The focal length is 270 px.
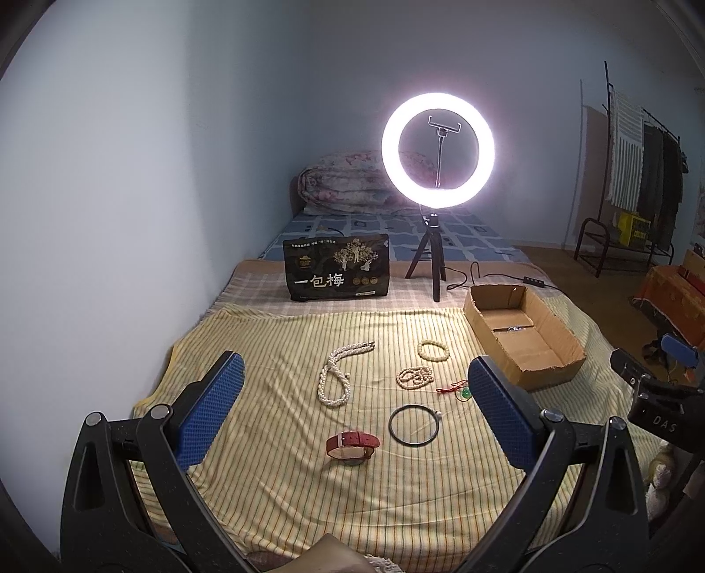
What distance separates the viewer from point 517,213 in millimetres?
1828

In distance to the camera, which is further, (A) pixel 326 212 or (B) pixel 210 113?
(A) pixel 326 212

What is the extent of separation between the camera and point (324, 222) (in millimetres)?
1253

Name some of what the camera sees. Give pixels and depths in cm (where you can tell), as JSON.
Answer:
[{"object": "red-strapped watch", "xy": [353, 445], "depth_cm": 26.8}, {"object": "black snack bag", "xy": [337, 273], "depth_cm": 61.5}, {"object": "pale bead bracelet", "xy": [433, 351]}, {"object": "tripod", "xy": [437, 154]}, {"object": "black bangle", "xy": [414, 426]}, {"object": "green pendant", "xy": [456, 390], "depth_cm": 38.4}]

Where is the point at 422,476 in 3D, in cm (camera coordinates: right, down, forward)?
(8.6, 24.6, 26.2)

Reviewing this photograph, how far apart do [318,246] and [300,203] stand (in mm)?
972

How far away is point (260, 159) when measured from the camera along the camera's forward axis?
883mm

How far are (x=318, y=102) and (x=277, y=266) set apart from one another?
1329mm

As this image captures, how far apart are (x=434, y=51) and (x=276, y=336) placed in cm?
194.3

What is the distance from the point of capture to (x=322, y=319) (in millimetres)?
558

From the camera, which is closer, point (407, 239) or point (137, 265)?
point (137, 265)

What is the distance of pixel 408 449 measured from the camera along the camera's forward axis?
0.302 metres

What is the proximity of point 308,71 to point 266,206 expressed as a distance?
1.160 metres

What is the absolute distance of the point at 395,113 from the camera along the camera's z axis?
1.537 feet

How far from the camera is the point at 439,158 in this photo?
533mm

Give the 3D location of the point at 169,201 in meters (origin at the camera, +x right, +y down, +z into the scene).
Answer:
(-0.360, -0.151, 0.430)

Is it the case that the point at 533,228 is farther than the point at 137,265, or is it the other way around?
the point at 533,228

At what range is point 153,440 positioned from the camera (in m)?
0.050
